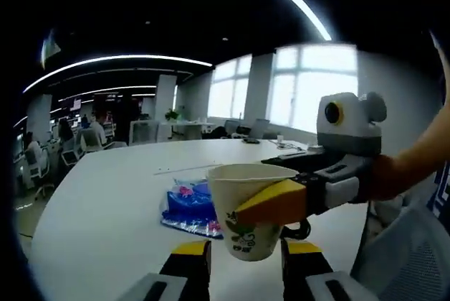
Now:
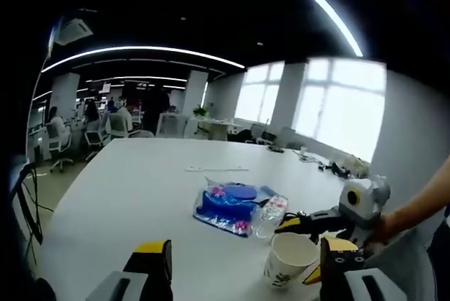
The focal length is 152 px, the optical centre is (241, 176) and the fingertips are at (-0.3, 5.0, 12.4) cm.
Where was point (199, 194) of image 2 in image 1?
[164, 196]
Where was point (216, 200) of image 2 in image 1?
[184, 201]
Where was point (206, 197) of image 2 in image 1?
[171, 198]
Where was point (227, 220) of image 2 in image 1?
[198, 221]
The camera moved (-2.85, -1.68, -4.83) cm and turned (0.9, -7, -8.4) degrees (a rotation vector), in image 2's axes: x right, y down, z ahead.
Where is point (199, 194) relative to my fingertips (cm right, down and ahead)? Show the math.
Same point in image 1: (164, 196)
Lens distortion: too large to triangulate
Estimated depth ≈ 34.8 cm
Right of the camera ≈ -9.9 cm
Down from the camera ≈ 4.2 cm
From the fingertips = (right, down, depth) - fingertips = (-9.9, 4.2, 34.8) - (-0.3, 5.0, 12.4) = (-9.6, -0.8, 22.4) cm
Between the fingers? no
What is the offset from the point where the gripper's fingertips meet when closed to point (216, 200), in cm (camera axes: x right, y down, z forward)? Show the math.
Same point in image 1: (184, 201)
Lens distortion: too large to triangulate
Estimated depth ≈ 34.9 cm
Right of the camera ≈ -5.8 cm
Down from the camera ≈ 5.7 cm
From the fingertips = (right, down, depth) - fingertips = (-5.8, 5.7, 34.9) - (-0.3, 5.0, 12.4) = (-5.5, 0.7, 22.5) cm
Between the fingers? no
